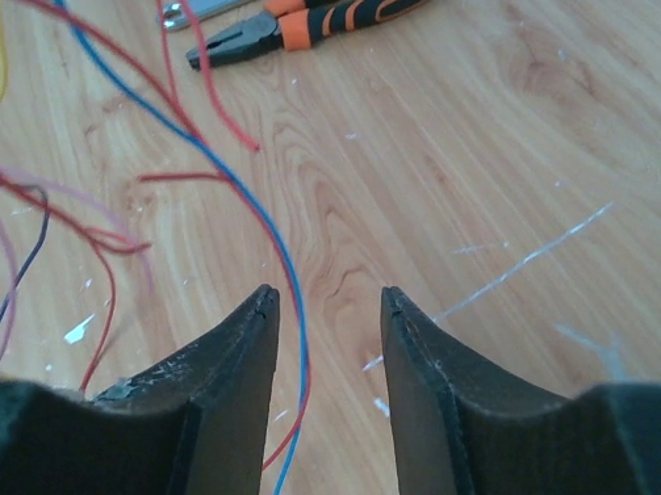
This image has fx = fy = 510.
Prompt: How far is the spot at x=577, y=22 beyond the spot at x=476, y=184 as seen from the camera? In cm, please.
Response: 6.4

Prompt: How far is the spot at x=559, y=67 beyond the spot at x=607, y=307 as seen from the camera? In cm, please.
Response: 8.5

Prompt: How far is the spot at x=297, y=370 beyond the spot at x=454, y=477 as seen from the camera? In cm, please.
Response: 18.7

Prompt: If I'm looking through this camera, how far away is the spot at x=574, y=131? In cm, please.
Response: 31.0

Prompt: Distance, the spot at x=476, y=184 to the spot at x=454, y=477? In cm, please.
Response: 25.3

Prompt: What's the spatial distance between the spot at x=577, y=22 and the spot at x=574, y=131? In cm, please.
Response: 10.8

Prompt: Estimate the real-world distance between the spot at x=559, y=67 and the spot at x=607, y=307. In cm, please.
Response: 17.5

